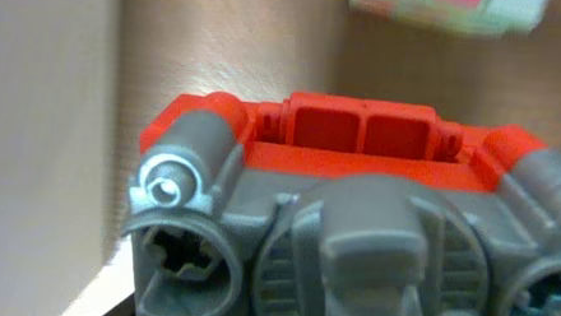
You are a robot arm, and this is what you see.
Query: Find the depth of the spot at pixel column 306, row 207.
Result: 63 millimeters
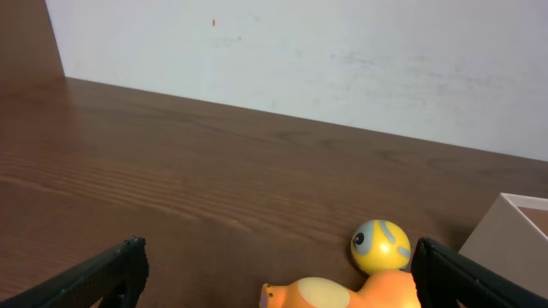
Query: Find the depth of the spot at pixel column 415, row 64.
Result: 534 millimeters
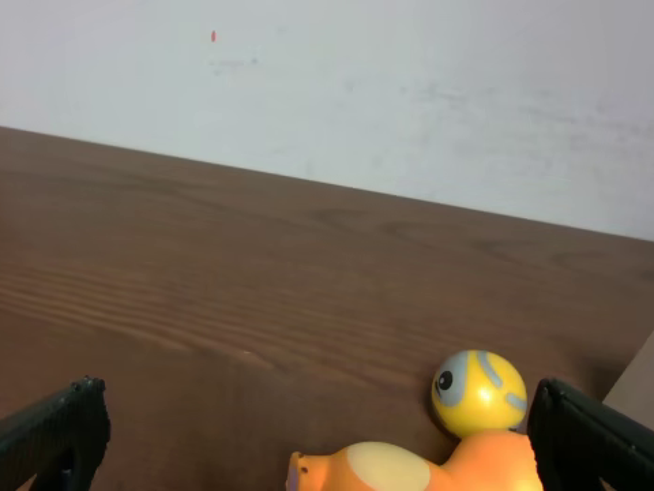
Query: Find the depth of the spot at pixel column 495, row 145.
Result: 573 millimeters
